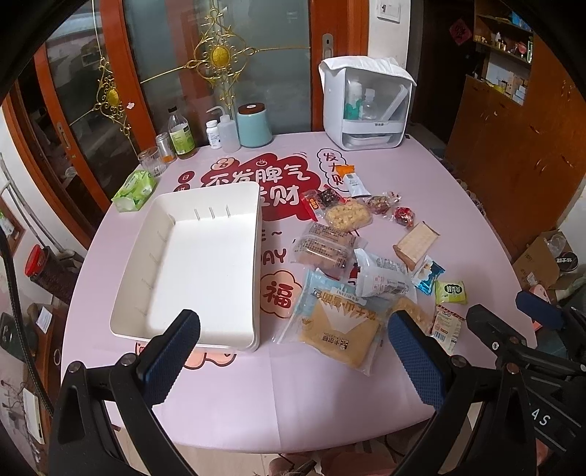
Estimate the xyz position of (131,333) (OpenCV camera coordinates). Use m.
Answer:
(-0.282, 0.150, 0.305)

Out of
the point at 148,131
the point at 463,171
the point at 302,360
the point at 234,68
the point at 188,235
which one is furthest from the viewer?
the point at 463,171

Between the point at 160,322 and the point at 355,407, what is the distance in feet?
1.18

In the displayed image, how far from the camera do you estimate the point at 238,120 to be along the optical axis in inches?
24.76

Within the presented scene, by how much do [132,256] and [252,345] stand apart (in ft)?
0.91

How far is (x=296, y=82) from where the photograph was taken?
2.094ft

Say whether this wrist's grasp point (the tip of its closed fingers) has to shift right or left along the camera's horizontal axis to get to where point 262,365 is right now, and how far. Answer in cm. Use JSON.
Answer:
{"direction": "left", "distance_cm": 4.4}

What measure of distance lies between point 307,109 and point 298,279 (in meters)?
0.66

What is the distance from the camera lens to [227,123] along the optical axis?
615 millimetres

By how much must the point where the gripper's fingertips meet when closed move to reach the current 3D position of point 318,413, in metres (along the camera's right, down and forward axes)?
(0.039, 0.205, 0.131)

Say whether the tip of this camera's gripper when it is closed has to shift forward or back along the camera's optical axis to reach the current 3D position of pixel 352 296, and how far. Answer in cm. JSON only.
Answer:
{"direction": "forward", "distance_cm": 21.6}

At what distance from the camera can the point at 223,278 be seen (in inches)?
16.01

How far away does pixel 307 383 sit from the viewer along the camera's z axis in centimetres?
29.3

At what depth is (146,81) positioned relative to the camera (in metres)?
0.51

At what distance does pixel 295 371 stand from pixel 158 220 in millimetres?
417

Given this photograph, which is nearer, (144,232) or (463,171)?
(144,232)

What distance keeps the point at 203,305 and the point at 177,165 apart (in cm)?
55.0

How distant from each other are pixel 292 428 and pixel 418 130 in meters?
3.48

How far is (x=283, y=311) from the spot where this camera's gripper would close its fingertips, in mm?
248

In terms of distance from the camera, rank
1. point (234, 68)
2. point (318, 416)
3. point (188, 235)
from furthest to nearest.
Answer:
point (234, 68) → point (188, 235) → point (318, 416)

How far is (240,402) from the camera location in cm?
27.6

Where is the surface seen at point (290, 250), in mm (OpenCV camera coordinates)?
(-2, 4, 442)

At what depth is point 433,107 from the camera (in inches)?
87.91

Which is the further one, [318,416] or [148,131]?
[148,131]

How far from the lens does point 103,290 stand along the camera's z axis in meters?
0.40

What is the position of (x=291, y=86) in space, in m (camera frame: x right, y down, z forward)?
(0.000, -0.569, 0.647)
